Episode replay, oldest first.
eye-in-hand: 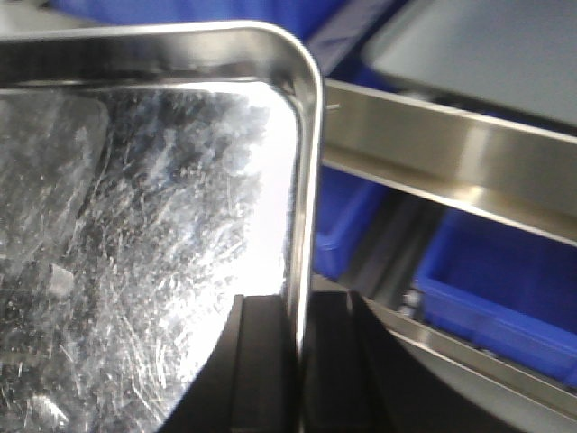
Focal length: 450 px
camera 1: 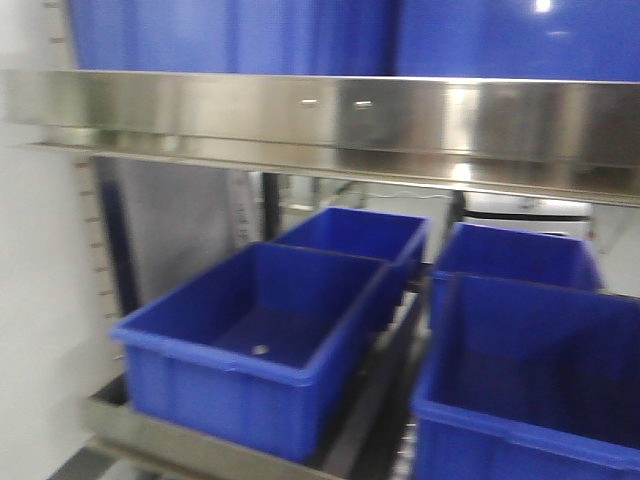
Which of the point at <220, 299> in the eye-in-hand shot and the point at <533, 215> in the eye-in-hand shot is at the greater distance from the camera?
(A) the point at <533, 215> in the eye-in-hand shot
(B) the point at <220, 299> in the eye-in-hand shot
(A) the point at <533, 215> in the eye-in-hand shot

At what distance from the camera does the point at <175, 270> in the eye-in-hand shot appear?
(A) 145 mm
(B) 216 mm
(A) 145 mm

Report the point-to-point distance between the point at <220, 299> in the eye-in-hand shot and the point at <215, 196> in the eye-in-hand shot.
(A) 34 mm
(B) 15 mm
(A) 34 mm

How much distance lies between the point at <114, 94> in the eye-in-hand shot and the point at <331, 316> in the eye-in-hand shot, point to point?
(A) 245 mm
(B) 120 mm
(B) 120 mm

